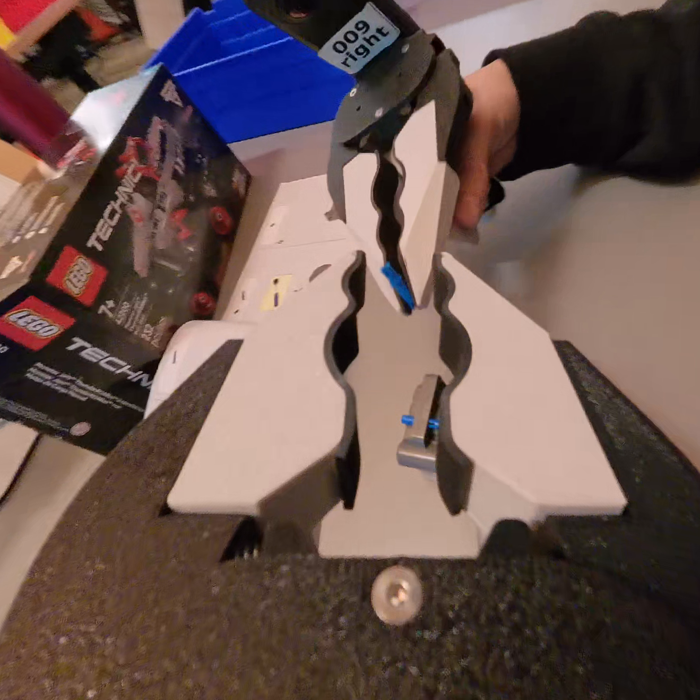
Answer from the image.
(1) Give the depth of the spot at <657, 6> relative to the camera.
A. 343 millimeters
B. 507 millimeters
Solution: A. 343 millimeters
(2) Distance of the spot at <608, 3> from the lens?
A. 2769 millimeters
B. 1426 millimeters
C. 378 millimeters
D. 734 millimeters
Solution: C. 378 millimeters
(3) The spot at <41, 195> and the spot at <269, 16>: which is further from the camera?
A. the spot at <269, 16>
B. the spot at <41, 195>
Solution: B. the spot at <41, 195>
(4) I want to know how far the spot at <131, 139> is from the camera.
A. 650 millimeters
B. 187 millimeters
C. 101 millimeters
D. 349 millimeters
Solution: D. 349 millimeters
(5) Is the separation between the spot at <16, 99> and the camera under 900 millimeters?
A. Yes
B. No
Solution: A. Yes
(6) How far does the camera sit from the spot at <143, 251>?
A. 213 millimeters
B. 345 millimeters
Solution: B. 345 millimeters
